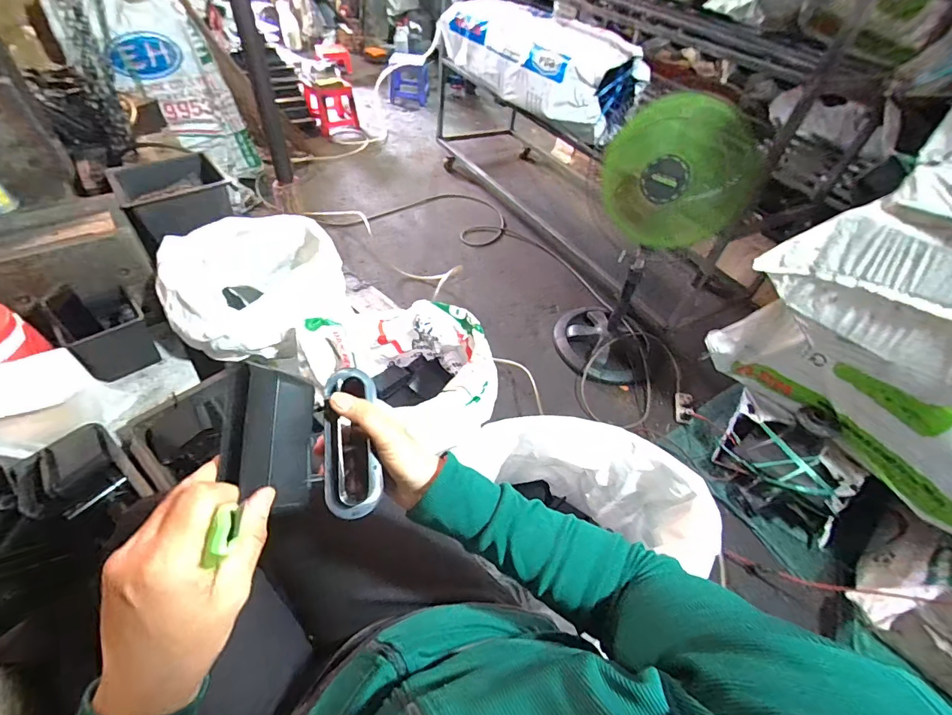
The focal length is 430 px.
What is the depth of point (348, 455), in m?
0.359
